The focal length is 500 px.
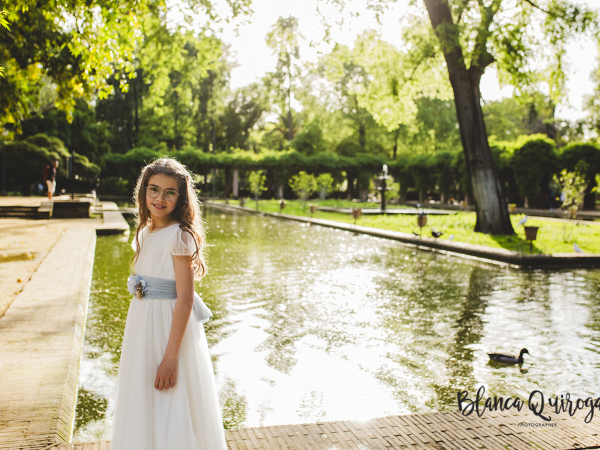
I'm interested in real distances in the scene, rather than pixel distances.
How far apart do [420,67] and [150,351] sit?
17099mm

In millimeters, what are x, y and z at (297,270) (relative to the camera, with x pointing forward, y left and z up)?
(9575, 49, -864)

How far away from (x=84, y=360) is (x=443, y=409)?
10.5ft

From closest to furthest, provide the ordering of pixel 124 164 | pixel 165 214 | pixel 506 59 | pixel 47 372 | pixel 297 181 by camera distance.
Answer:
1. pixel 165 214
2. pixel 47 372
3. pixel 506 59
4. pixel 297 181
5. pixel 124 164

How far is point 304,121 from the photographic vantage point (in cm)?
5216

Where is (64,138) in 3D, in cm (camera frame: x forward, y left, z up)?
(3350, 1556, 571)

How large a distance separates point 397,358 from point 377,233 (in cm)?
1127

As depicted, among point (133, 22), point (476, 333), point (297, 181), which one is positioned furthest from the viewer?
point (297, 181)

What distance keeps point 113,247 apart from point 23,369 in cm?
882

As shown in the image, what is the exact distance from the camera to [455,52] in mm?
14399

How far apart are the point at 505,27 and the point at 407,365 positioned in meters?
11.6

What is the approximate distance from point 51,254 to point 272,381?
6.89 meters

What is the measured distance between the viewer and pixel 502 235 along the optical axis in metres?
14.1

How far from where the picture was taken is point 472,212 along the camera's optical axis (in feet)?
78.5

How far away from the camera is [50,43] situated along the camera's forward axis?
8.73 m

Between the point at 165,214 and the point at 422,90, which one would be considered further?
the point at 422,90

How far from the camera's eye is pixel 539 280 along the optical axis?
29.0 ft

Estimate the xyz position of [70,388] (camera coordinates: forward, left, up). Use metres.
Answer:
(3.53, 1.60, -1.14)

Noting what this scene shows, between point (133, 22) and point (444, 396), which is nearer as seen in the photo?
point (444, 396)

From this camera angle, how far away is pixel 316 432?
294cm

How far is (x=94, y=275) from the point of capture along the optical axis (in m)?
8.70

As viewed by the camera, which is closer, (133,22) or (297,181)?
(133,22)

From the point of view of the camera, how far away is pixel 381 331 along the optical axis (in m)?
5.68
